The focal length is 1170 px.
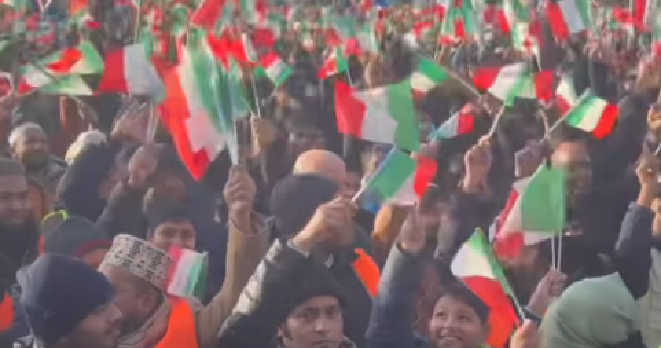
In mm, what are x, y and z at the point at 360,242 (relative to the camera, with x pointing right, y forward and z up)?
(114, 4356, -254)

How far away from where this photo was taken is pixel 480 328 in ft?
11.3

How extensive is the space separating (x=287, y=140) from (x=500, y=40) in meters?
6.36

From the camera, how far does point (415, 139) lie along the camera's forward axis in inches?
196

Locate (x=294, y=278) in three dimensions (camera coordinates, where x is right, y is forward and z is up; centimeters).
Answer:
(-9, 315, -28)

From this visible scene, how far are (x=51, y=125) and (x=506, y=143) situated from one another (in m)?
2.75

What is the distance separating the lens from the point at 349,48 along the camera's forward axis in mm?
9718

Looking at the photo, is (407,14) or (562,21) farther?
(407,14)

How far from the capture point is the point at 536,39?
9.30 meters

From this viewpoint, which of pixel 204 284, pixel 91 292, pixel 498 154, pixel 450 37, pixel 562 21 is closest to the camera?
pixel 91 292

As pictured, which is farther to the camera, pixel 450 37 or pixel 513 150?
pixel 450 37

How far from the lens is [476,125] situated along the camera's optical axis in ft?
22.0

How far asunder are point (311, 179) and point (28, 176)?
1.42m

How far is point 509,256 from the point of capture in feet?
12.9

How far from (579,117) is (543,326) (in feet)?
9.38

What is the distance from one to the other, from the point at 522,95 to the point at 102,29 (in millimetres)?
2951

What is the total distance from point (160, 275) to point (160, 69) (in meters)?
2.10

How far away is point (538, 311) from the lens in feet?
11.1

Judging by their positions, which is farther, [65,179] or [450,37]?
[450,37]

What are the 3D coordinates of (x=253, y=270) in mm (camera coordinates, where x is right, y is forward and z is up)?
(-232, 3581, -290)

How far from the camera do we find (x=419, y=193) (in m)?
4.37

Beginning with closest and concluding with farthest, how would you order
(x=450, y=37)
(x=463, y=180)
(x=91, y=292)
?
(x=91, y=292)
(x=463, y=180)
(x=450, y=37)

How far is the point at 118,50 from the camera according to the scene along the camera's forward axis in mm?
5577
